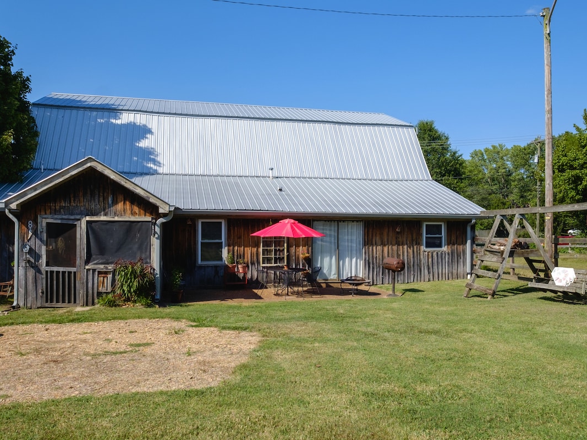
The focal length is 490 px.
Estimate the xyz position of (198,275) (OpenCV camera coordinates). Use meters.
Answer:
(-2.89, 1.68, 14.91)

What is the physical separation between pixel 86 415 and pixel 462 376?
430cm

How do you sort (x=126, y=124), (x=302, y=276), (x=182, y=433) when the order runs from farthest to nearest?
(x=126, y=124) → (x=302, y=276) → (x=182, y=433)

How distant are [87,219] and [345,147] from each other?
11.8 m

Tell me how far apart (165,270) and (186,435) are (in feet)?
33.5

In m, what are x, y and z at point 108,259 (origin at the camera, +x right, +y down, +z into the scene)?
(-4.43, 0.94, 11.82)

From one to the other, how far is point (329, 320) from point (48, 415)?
19.1ft

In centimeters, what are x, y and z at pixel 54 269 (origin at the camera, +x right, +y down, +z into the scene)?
(-562, 116, 1159)

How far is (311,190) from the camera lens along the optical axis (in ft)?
57.1

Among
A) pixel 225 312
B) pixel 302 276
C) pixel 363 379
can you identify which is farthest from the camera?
pixel 302 276

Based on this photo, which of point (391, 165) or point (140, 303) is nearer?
point (140, 303)

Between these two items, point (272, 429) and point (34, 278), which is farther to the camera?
point (34, 278)

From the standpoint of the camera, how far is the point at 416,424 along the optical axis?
4.67 metres

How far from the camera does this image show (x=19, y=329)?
9042 millimetres

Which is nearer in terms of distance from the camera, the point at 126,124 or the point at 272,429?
the point at 272,429

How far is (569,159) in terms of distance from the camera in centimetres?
3118

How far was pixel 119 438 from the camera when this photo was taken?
4364 mm

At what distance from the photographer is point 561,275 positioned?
37.3ft

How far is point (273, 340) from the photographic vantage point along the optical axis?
7997 millimetres

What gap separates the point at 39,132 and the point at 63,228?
733cm

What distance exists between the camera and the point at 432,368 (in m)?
6.35

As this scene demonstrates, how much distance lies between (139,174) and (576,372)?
1499 cm

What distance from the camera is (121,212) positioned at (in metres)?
11.9
